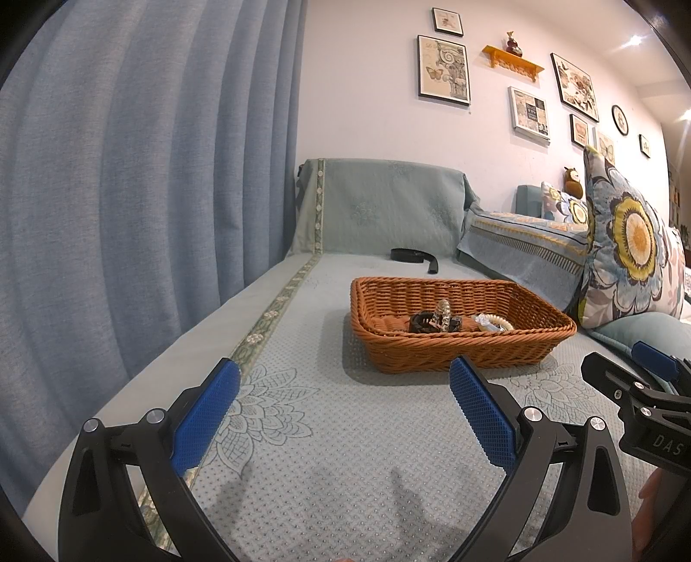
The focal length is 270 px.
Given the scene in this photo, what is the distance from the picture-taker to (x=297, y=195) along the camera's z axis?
1.188 meters

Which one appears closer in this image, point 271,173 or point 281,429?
point 281,429

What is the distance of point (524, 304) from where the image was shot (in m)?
0.352

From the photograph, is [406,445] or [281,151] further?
[281,151]

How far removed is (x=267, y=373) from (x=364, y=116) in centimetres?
134.7

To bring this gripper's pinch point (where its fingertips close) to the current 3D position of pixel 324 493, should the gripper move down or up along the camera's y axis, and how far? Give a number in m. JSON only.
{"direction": "down", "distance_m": 0.104}

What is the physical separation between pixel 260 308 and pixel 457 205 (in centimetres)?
103.6

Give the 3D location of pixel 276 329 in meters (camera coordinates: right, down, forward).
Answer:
(-0.101, 0.064, 0.380)

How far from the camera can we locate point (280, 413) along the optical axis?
214mm

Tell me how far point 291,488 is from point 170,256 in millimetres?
523

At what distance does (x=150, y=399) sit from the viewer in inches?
8.19

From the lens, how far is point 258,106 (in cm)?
67.2

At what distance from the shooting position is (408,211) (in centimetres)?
112.7

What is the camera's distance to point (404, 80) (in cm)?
110.6

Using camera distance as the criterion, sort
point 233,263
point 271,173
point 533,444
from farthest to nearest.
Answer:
point 271,173 → point 233,263 → point 533,444

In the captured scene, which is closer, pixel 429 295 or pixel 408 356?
pixel 408 356

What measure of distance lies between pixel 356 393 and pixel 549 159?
1817 mm

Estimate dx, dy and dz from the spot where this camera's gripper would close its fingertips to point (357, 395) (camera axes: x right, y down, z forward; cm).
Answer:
(1.2, 7.2, 11.1)

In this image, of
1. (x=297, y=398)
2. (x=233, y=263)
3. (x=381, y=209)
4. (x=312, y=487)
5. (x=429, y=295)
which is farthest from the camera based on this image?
(x=381, y=209)

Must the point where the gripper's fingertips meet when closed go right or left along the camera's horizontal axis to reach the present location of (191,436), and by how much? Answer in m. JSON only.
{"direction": "left", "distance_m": 0.049}

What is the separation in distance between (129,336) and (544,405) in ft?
1.911

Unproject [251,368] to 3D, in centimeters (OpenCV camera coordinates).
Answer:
(-10.7, 9.5, 28.1)

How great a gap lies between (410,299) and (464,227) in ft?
2.905

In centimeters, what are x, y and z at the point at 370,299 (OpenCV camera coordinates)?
(3.8, 2.1, 40.1)

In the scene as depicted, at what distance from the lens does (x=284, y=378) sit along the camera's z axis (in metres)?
0.266

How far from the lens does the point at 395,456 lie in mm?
169

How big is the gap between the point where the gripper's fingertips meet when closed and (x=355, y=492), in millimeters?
105
